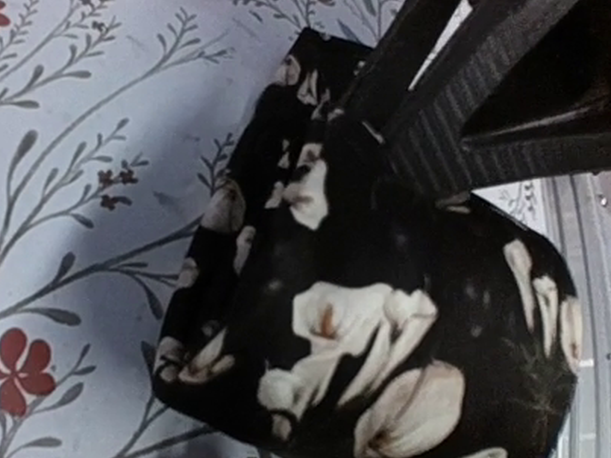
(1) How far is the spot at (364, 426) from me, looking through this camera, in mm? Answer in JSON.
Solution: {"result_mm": 72}
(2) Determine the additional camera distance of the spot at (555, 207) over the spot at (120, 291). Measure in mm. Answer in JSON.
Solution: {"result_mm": 171}
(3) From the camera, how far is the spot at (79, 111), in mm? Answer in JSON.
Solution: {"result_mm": 113}
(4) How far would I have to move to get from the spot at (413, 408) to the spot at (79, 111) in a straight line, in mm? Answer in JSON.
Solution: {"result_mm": 97}
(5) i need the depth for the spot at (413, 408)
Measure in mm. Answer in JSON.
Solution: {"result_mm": 73}
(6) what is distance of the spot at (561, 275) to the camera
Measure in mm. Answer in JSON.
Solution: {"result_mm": 90}
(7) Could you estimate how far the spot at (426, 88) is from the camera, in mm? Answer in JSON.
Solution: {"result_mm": 100}
